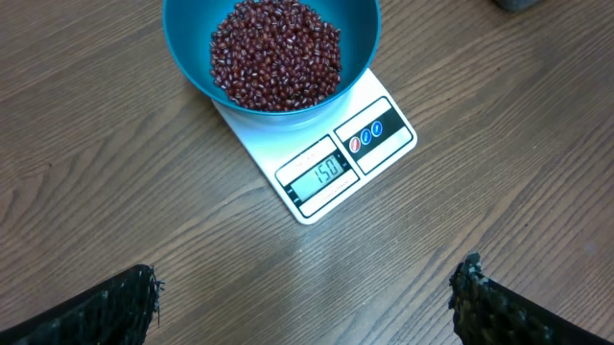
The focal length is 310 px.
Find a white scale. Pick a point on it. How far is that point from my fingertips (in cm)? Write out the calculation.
Where the fingertips would meet: at (305, 283), depth ≈ 9.5 cm
White scale: at (320, 151), depth ≈ 30.5 cm
Forward = object depth − fingertip depth = 30.5 − 9.5 = 21.0 cm
Right of the fingertips ≈ 1.3 cm
Down from the fingertips ≈ -5.5 cm
Distance = √(forward² + right² + down²) = √(21.0² + 1.3² + (-5.5)²) = 21.7 cm
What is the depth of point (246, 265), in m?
0.300
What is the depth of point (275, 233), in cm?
30.8
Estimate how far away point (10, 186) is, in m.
0.296
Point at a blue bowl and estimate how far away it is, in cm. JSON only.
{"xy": [193, 17], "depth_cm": 26.2}
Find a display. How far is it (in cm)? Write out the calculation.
Pixel: (322, 173)
Edges: (296, 193), (337, 163)
Span in the image = √((337 − 296)² + (193 − 163)²) = 51 px
Real span ≈ 5.0 cm
Distance from the camera = focal length × real span ÷ span in the image = 310 × 5.0 ÷ 51 = 30.4 cm
